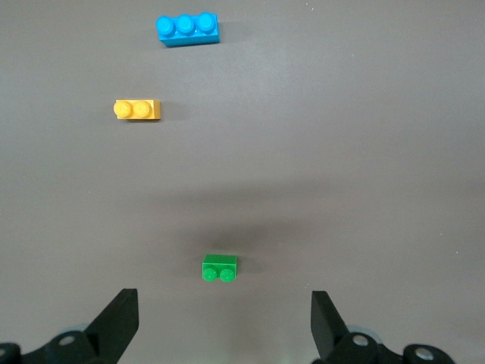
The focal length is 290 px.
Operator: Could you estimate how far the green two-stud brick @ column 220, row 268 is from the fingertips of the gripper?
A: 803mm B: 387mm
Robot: B
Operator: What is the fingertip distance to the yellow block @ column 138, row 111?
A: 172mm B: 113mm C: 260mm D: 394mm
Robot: D
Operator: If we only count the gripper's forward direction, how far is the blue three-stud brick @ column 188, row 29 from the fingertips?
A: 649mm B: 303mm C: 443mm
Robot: B
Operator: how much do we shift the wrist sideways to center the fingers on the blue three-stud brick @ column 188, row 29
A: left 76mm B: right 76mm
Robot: A
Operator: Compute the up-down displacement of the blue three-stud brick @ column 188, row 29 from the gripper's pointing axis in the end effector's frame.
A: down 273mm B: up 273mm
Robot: B
